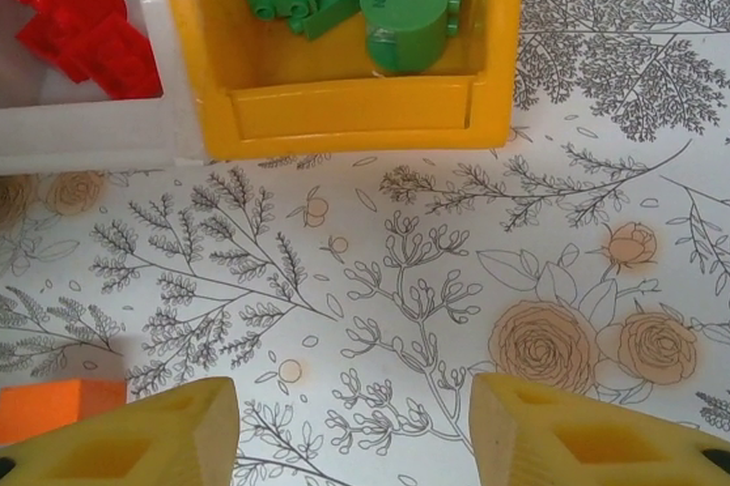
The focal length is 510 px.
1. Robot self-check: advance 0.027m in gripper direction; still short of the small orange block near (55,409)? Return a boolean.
true
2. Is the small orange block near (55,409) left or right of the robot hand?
left
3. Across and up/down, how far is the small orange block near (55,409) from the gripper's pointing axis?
left: 0.104m; down: 0.069m
